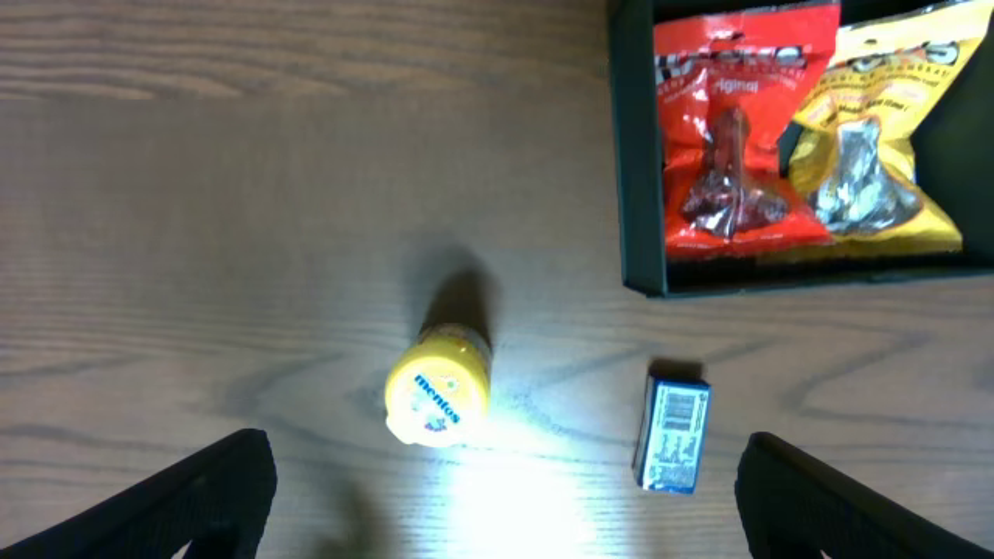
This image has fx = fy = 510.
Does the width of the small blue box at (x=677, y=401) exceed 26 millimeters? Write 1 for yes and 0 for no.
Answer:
1
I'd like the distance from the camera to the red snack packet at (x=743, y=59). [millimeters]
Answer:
Close to 290 millimeters.
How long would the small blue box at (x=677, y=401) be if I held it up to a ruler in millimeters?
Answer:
It comes to about 76 millimeters.
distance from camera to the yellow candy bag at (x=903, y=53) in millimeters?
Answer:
The camera is 287 millimeters from the yellow candy bag at (x=903, y=53).
